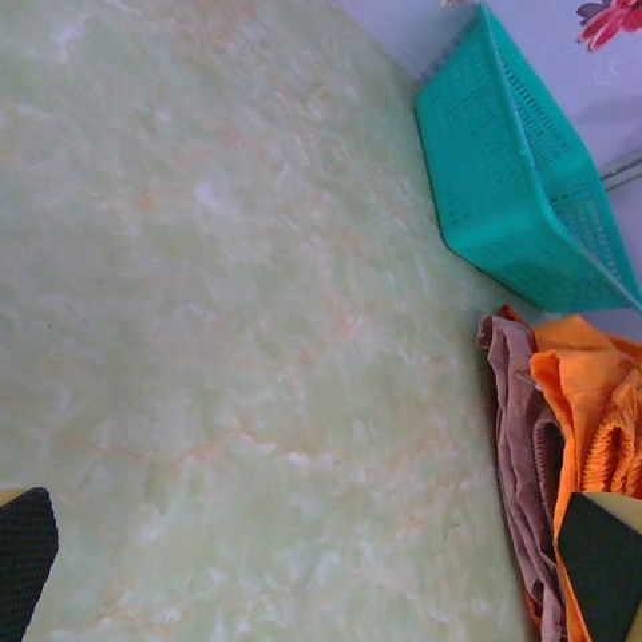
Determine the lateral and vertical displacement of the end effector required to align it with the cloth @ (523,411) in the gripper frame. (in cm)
Right: 17.6 cm, down: 20.0 cm.
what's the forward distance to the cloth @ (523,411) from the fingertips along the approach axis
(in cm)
Approximately 27.1 cm.
